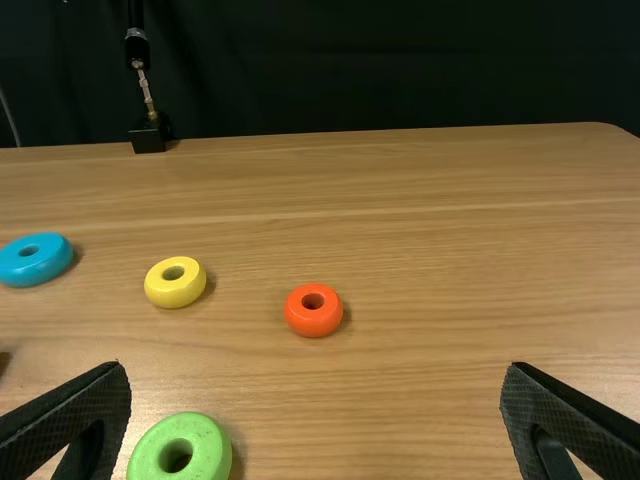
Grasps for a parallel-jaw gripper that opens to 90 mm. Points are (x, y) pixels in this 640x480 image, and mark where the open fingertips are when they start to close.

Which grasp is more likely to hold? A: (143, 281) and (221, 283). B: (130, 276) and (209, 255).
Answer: A

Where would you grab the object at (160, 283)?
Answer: [[135, 303], [219, 275]]

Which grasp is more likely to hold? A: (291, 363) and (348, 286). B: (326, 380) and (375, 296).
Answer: A

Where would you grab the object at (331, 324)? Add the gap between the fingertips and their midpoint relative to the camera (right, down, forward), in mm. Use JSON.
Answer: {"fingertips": [[271, 319], [357, 315]], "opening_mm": 65, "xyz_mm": [1, 57, 294]}

